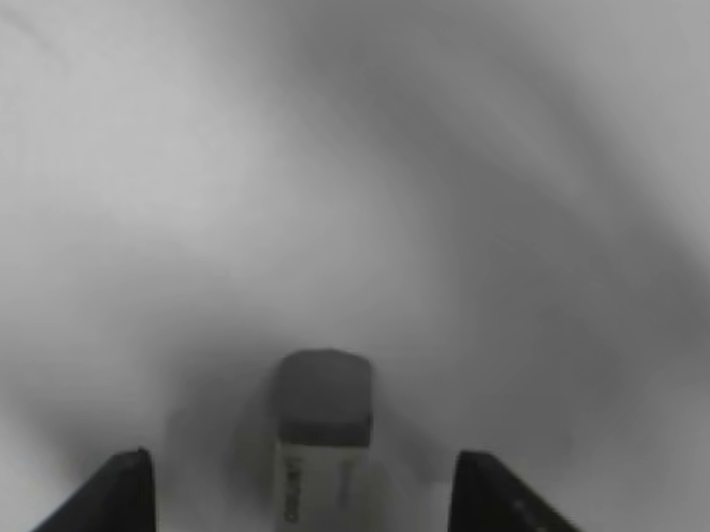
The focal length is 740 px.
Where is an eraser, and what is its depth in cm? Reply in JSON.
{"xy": [319, 525], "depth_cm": 12.7}
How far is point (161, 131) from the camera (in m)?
0.12
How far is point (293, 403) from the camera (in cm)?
12.5
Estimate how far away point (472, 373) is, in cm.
12.8
